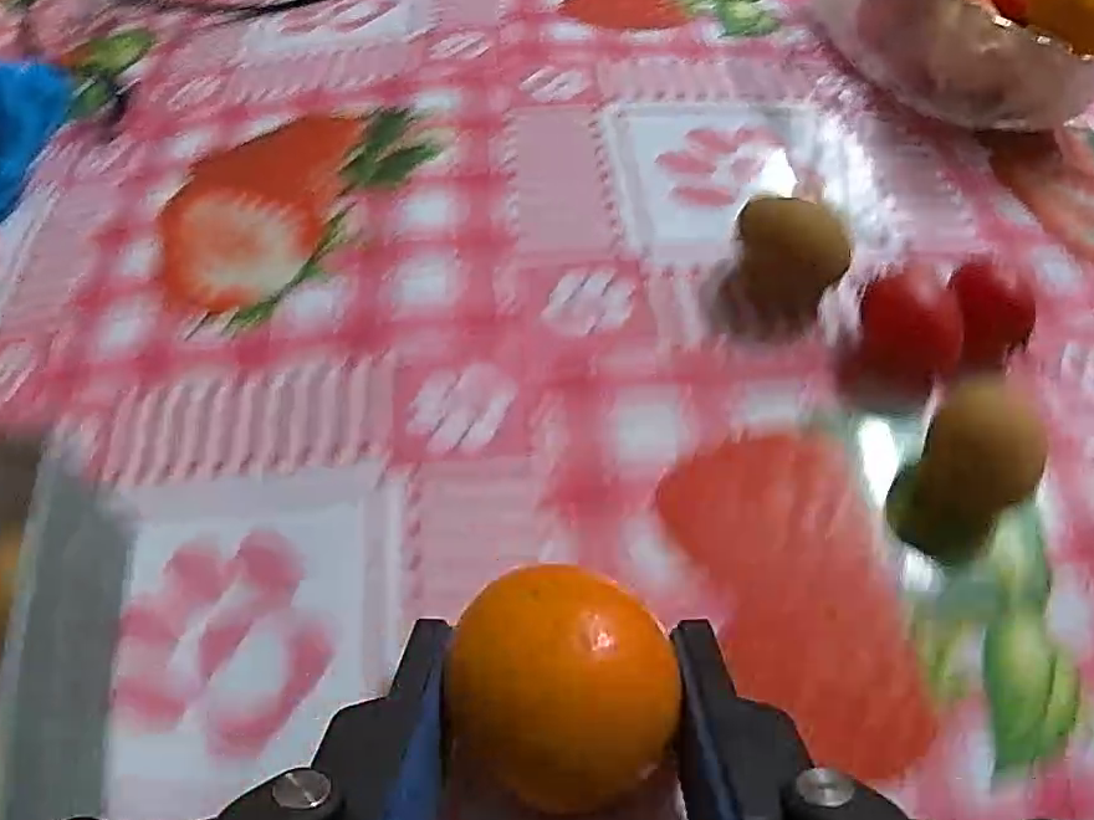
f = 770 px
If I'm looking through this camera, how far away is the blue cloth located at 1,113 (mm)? 198 millimetres
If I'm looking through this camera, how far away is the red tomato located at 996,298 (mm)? 151 millimetres
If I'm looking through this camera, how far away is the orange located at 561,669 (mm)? 95 millimetres
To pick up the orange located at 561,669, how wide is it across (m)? 0.034 metres
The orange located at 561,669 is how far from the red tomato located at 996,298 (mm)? 130 millimetres
